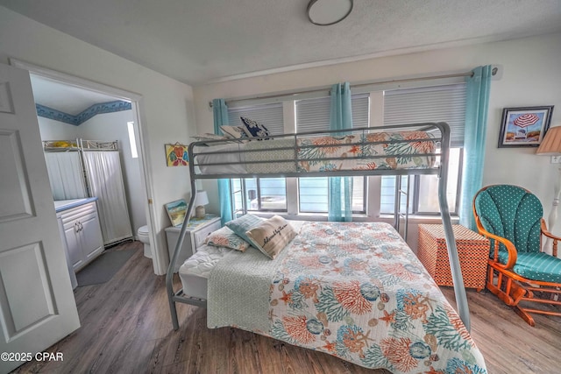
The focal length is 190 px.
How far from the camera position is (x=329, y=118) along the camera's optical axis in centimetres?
261

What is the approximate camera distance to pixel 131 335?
171 centimetres

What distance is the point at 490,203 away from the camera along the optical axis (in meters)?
2.12

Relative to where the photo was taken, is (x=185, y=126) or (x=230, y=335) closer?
(x=230, y=335)

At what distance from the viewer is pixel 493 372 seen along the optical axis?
1.30m

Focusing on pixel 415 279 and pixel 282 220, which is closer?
pixel 415 279

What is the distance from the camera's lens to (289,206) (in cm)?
293

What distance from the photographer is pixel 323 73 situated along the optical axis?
2533mm

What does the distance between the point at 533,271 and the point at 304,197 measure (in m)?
2.30

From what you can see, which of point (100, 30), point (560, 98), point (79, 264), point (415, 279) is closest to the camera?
point (415, 279)

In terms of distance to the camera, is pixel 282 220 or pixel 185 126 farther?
pixel 185 126

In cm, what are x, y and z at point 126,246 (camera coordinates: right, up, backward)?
(-277, -107, -346)

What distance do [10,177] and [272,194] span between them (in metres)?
2.59

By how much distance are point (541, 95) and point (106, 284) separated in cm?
548

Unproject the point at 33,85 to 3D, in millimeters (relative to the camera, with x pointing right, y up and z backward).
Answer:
(-3527, 1454, -2754)

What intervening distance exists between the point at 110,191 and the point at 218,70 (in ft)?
9.39

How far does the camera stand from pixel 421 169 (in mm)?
1350

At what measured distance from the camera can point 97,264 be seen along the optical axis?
113 inches

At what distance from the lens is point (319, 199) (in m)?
3.05

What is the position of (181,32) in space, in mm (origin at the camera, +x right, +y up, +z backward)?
(-895, 1401, -1749)

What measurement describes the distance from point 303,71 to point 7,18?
2597mm

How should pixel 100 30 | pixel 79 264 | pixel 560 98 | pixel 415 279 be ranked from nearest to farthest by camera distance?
pixel 415 279
pixel 100 30
pixel 560 98
pixel 79 264

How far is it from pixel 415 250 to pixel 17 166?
4027 millimetres
